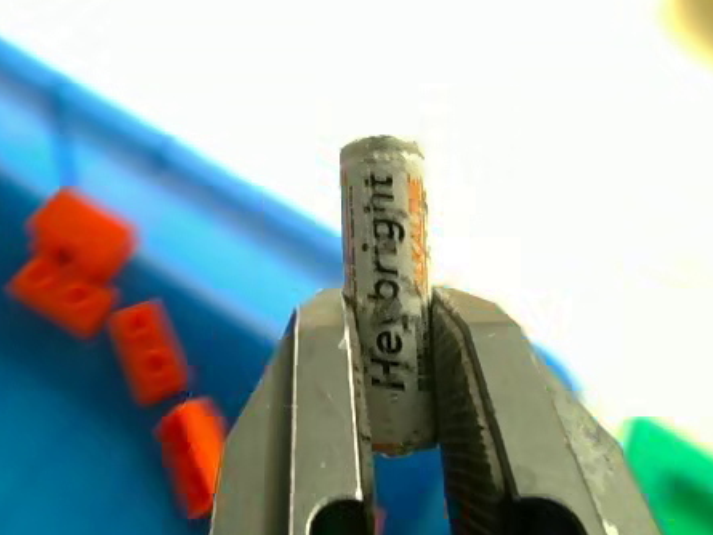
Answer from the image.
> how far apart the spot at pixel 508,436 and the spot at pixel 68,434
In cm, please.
16
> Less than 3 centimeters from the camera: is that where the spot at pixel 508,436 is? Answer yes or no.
no
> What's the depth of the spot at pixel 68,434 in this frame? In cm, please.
18
